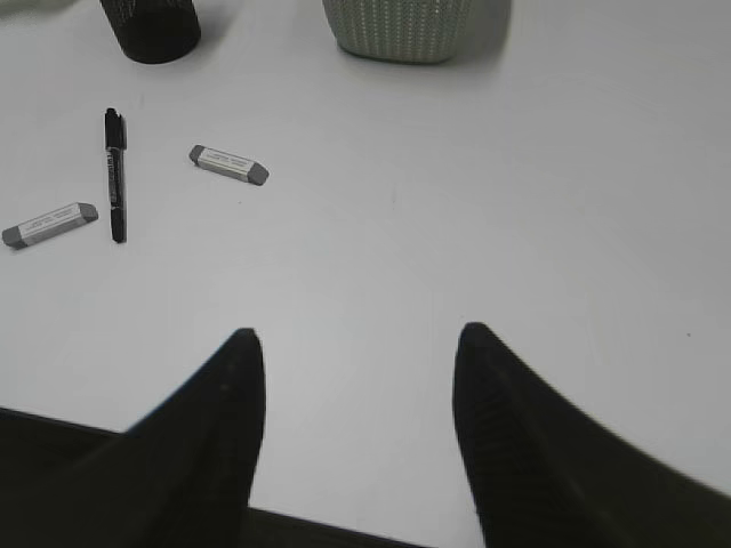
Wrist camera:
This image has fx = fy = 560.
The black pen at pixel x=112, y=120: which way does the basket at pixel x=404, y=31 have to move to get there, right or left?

Left

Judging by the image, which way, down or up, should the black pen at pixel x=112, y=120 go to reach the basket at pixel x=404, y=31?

Up

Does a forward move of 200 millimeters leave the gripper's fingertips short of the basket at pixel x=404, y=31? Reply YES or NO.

YES

